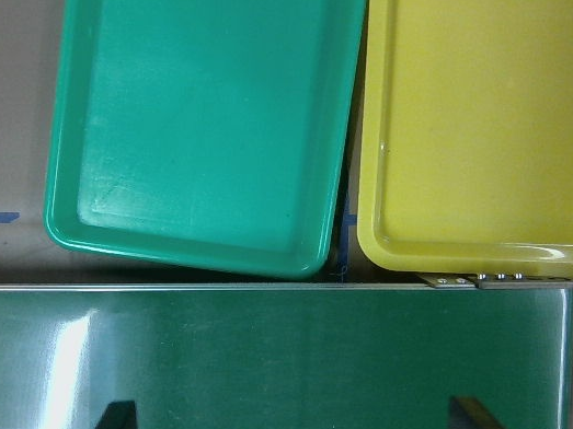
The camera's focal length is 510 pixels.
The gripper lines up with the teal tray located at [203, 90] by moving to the left.
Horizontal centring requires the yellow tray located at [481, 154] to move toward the left.
